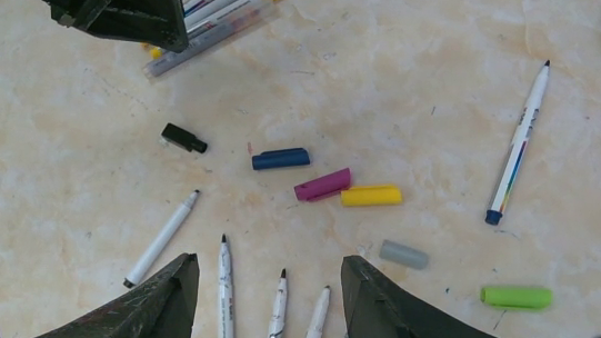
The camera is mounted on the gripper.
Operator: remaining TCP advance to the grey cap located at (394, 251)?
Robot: It's 0.085 m.
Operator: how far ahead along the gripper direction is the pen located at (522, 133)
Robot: About 0.155 m, forward only.
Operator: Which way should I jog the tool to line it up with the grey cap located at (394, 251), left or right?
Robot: Hmm, right.
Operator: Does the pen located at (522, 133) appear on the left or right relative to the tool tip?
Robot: Right, I think.
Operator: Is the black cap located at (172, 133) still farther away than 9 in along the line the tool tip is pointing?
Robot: Nope.
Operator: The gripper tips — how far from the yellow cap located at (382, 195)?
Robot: It's 0.174 m.
